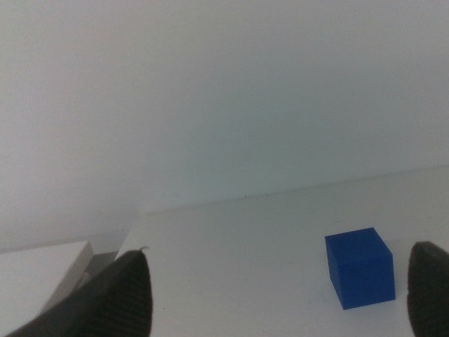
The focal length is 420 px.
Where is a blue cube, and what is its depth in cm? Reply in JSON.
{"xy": [360, 256], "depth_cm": 37.9}
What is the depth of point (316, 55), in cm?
57.9
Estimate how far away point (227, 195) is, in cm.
65.4
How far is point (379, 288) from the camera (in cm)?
38.7
